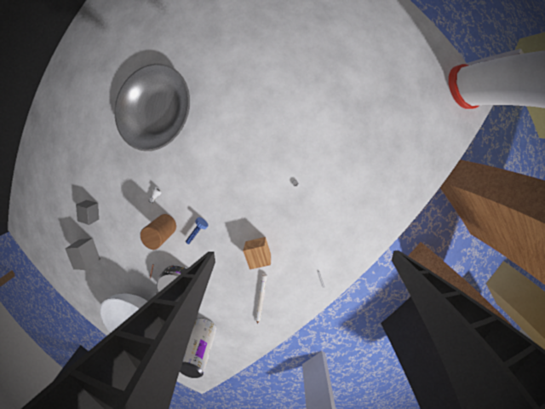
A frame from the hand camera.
The pen at pixel column 261, row 296 appears at a camera distance of 0.43 m.
In this image, the depth of the block at pixel column 257, row 253 is roughly 0.38 m.
In the real scene, the block at pixel column 257, row 253 and the pen at pixel column 261, row 296 are separated by 0.11 m, point to point.
The bowl at pixel column 152, row 106 sits 0.35 m from the camera.
The distance from the camera to the bolt at pixel column 197, row 229 is 0.39 m.
